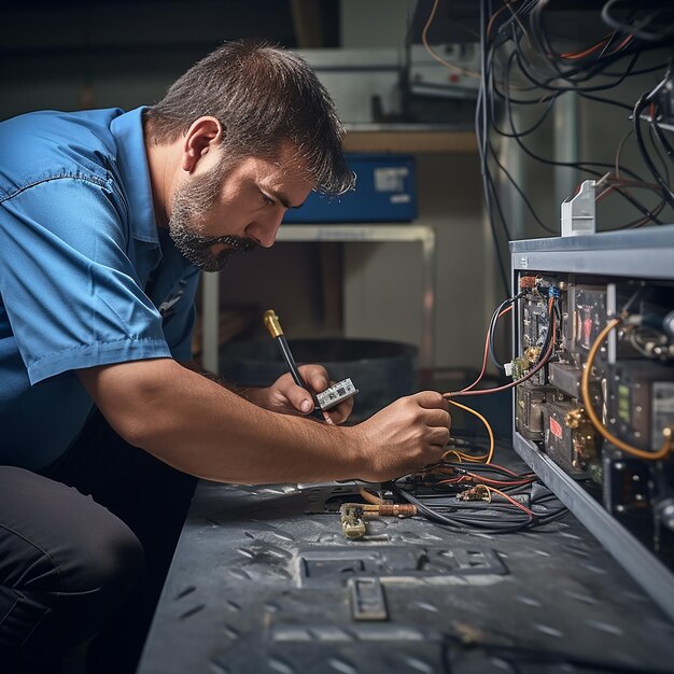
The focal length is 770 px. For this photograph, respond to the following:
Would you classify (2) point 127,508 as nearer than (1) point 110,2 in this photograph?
Yes

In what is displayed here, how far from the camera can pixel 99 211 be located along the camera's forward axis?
0.99m

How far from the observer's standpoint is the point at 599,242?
81 centimetres

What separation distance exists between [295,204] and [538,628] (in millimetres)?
785

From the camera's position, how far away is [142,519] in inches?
54.9

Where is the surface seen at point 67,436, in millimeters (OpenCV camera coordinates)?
(-421, 156, 1201)

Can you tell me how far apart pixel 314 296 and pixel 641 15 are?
2352mm

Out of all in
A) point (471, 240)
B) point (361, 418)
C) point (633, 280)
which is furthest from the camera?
point (471, 240)

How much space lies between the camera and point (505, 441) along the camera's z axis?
54.0 inches

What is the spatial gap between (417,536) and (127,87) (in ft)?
9.71

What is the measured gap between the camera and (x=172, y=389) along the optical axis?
91 cm

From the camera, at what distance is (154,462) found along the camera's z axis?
1.45 meters

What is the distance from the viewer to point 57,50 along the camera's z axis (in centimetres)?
336

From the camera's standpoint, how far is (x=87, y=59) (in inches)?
133

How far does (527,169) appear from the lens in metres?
2.50

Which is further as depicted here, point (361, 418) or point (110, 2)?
point (110, 2)

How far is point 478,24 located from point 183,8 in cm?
217

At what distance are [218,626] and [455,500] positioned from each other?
0.45 m

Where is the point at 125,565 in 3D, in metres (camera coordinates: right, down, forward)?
(-0.27, 0.29, 0.99)

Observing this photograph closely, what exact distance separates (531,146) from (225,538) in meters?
1.93

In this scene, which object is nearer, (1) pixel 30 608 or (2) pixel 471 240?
(1) pixel 30 608

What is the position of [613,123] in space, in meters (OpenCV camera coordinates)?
(0.76, -0.59, 2.13)

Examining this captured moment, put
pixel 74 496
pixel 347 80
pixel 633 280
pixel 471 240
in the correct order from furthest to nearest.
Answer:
pixel 471 240 → pixel 347 80 → pixel 74 496 → pixel 633 280
